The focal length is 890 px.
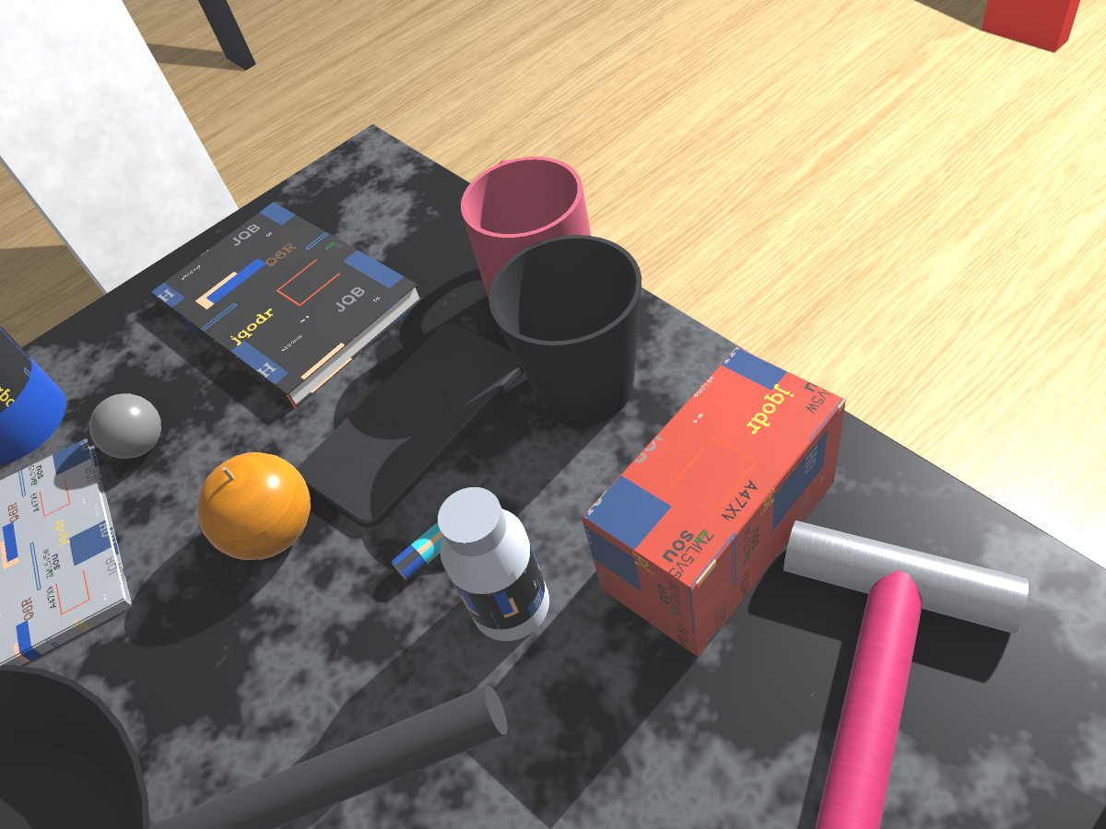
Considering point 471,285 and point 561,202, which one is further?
point 471,285

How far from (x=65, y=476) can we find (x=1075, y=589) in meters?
0.598

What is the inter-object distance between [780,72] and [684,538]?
2.088 m

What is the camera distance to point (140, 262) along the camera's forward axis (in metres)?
1.871

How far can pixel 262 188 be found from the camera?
90.08 inches

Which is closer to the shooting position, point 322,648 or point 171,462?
point 322,648

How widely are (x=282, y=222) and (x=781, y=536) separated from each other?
464mm

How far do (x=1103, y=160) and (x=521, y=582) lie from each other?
1.918 meters

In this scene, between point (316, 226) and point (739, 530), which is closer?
point (739, 530)

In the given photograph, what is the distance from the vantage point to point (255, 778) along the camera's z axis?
0.452 m

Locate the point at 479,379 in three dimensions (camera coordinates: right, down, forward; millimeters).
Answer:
(-48, -23, 580)

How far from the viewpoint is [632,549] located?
410mm

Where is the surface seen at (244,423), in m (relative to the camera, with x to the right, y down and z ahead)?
(-0.208, 0.006, 0.603)

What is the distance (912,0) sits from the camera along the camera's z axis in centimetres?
231.5

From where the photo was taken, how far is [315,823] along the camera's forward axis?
0.434 meters

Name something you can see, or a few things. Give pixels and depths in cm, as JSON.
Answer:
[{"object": "book", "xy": [287, 301], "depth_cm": 64.8}, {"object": "hammer", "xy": [888, 648], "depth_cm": 41.3}]

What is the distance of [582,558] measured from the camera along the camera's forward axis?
0.497 meters

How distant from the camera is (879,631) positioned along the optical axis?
0.419 m
